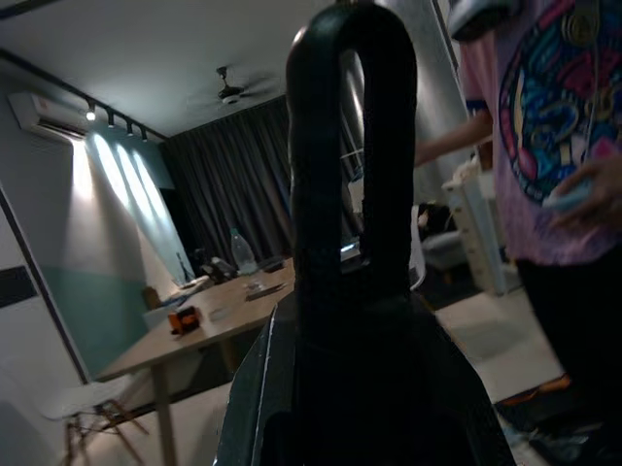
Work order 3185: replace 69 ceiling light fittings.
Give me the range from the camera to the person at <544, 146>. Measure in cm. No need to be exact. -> The person at <544, 146> is at a depth of 66 centimeters.
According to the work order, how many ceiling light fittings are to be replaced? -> 69 fittings.
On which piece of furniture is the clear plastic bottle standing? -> On the wooden table.
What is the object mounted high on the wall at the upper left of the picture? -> It is a white wall-mounted air conditioner.
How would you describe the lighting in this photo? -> The scene is dimly lit, with a few bright spotlights shining on the wall at the left.
